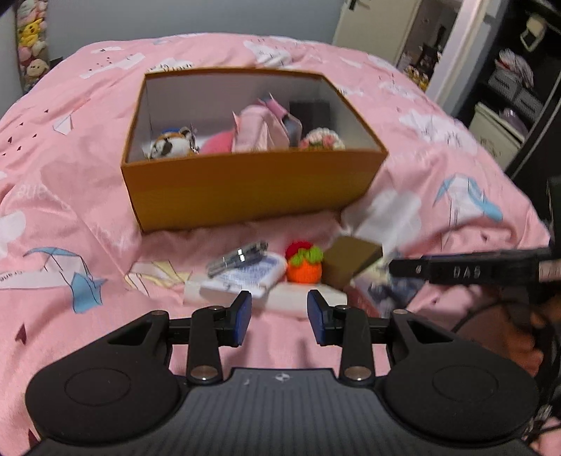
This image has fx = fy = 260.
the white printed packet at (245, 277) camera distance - 24cm
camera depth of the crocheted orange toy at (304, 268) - 30cm
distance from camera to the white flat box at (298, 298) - 24cm
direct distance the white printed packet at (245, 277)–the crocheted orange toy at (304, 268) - 8cm
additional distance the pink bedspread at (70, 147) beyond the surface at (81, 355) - 20cm
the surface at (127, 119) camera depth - 36cm
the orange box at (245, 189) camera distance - 28cm
